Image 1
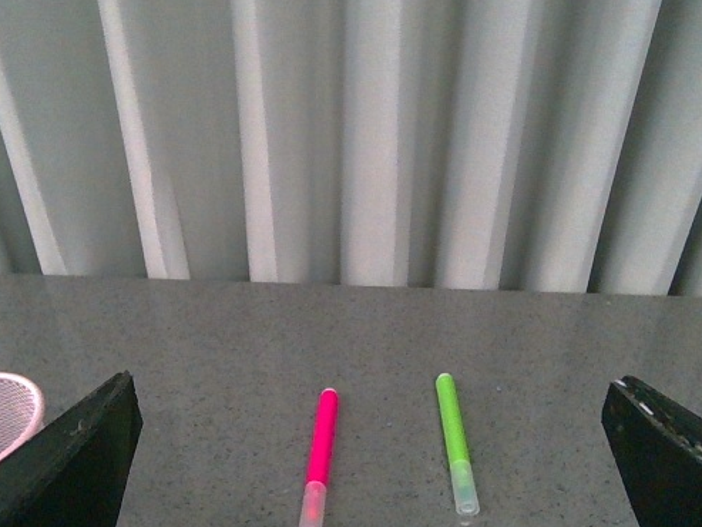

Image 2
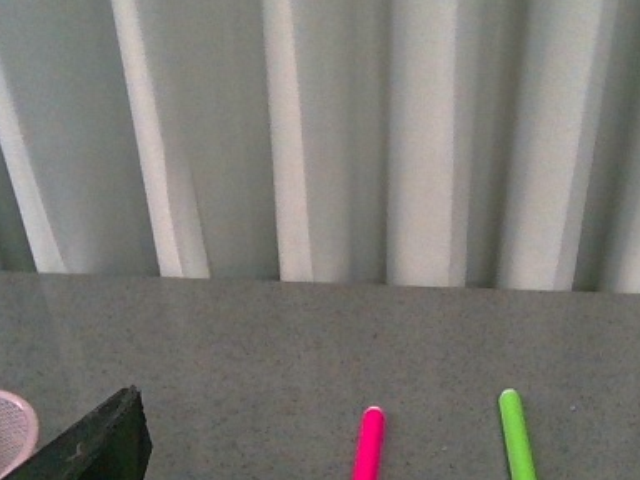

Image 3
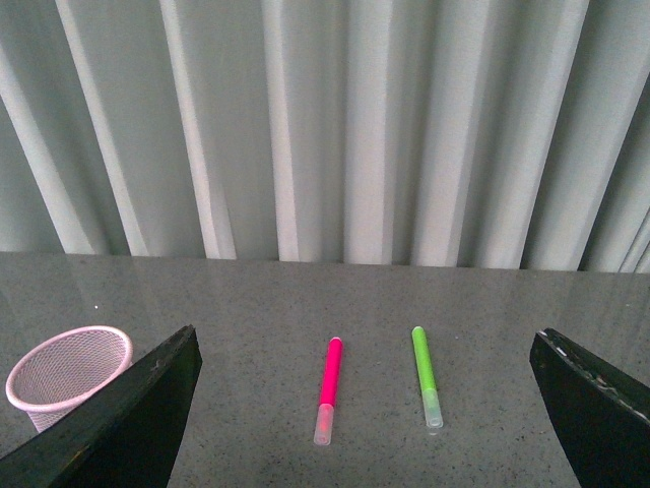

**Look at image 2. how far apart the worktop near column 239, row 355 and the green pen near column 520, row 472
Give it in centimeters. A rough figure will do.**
25

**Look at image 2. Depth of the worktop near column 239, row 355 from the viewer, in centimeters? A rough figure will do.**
56

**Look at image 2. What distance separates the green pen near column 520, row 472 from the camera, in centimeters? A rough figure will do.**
41

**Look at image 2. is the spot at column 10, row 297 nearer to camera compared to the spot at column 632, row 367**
no

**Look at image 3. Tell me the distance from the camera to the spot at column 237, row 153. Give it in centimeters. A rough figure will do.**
60

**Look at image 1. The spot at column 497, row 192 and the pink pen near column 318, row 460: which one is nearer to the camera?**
pink pen near column 318, row 460

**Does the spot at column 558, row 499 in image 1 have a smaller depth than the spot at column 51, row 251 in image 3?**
yes

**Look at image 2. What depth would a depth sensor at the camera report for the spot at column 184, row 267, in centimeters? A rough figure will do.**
67

